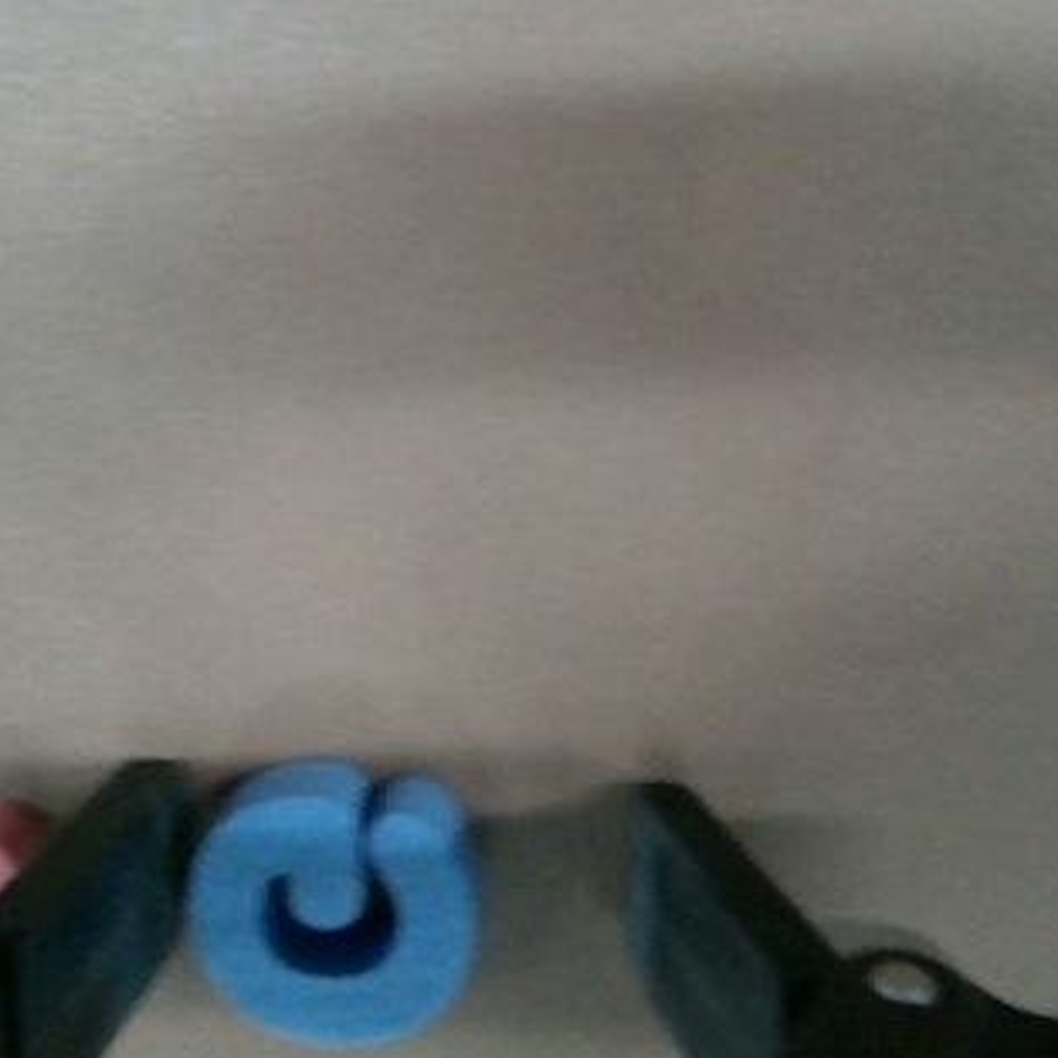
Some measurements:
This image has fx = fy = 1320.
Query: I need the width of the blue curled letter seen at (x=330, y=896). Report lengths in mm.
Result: around 31 millimeters
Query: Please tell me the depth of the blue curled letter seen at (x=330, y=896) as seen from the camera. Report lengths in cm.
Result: around 14.0 centimeters
